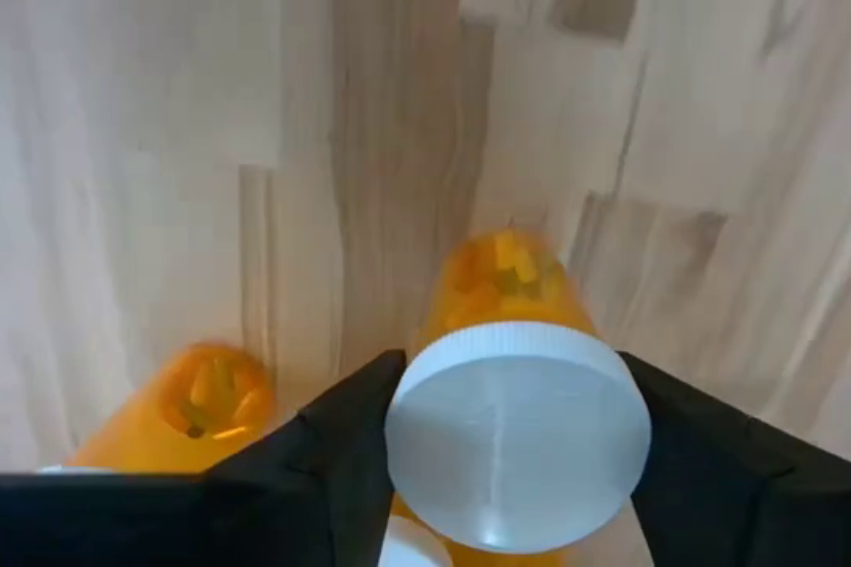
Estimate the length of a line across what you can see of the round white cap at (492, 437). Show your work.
True size ≈ 4.1 cm
Opposite edges: (386, 437), (650, 437)
Apparent size = 650 - 386 = 264 px
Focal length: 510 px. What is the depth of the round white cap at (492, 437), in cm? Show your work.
Depth = focal length × true size / apparent size = 510 × 4.1 / 264 = 7.9 cm
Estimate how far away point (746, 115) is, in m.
0.146
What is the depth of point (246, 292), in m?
0.165
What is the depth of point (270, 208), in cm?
15.4
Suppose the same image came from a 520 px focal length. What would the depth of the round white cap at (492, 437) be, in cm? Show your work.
Depth = focal length × true size / apparent size = 520 × 4.1 / 264 = 8.1 cm
